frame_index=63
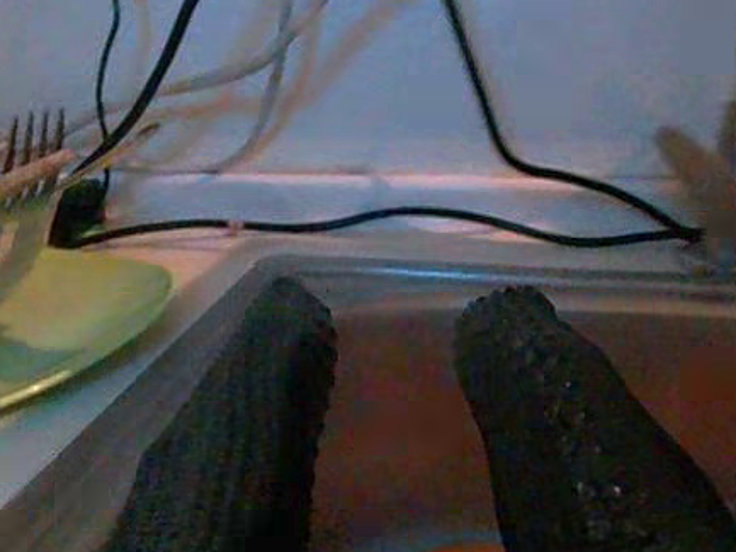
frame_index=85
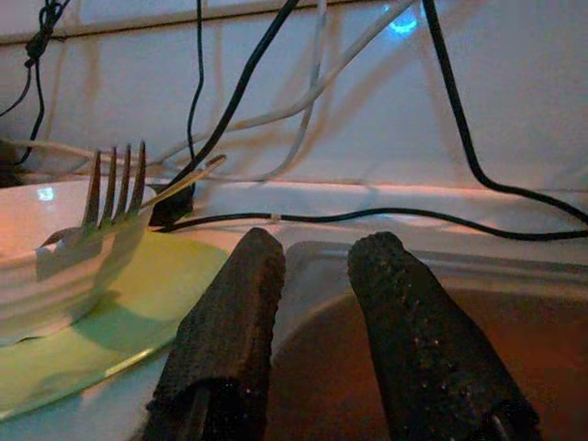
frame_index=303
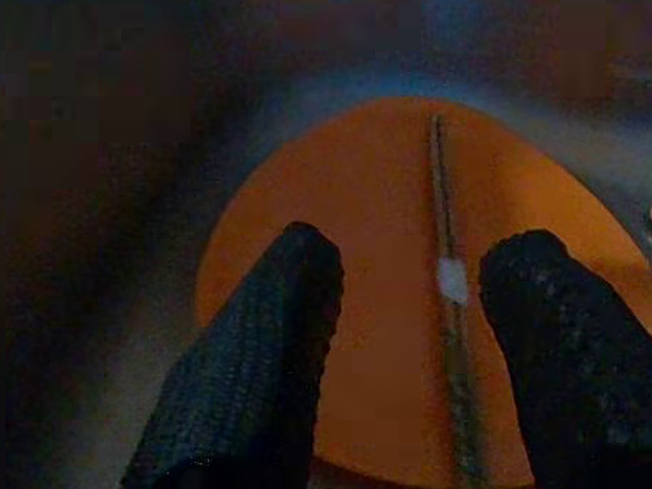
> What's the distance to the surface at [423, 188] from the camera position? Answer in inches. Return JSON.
{"estimate_in": 12.1}
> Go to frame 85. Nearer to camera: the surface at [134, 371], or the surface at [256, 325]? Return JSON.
{"estimate": "surface at [256, 325]"}
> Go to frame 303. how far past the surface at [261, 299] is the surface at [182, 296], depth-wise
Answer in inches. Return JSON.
{"estimate_in": 7.5}
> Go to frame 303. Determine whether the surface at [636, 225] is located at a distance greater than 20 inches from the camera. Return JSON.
{"estimate": false}
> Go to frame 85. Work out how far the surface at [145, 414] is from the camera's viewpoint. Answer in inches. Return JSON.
{"estimate_in": 6.2}
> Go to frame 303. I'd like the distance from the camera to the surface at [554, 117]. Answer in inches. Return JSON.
{"estimate_in": 13.4}
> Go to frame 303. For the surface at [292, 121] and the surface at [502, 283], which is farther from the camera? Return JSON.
{"estimate": "surface at [292, 121]"}
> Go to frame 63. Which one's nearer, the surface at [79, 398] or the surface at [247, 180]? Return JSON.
{"estimate": "surface at [79, 398]"}
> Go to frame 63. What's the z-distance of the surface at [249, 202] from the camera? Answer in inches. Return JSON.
{"estimate_in": 17.9}
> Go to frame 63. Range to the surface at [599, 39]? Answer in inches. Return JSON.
{"estimate_in": 15.1}
